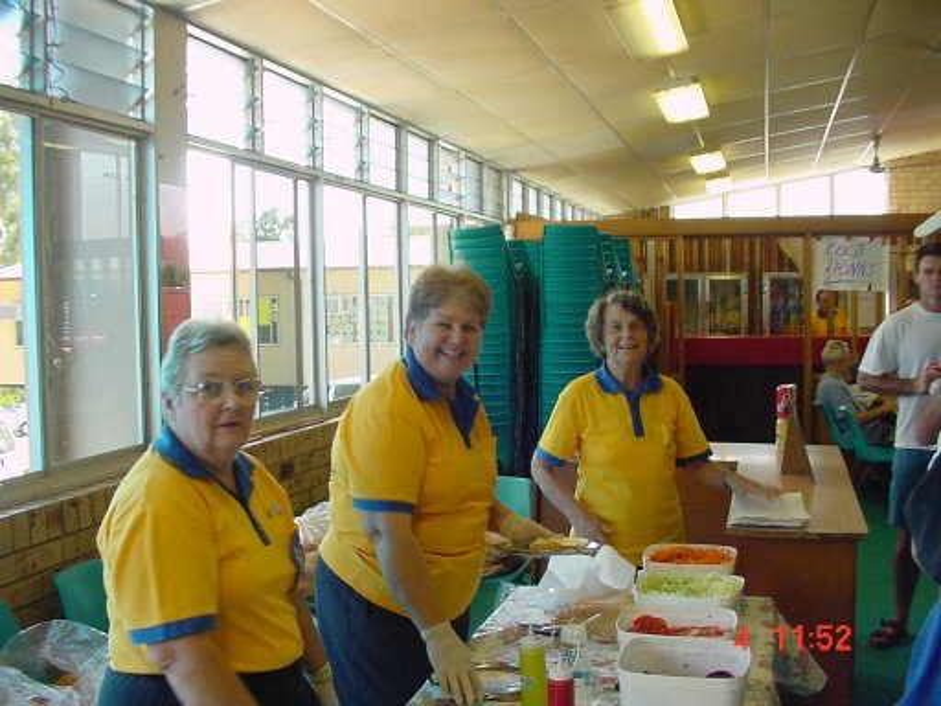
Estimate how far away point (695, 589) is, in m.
2.055
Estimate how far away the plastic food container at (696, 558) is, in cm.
226.0
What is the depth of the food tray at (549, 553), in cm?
240.2
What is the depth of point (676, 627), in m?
1.874
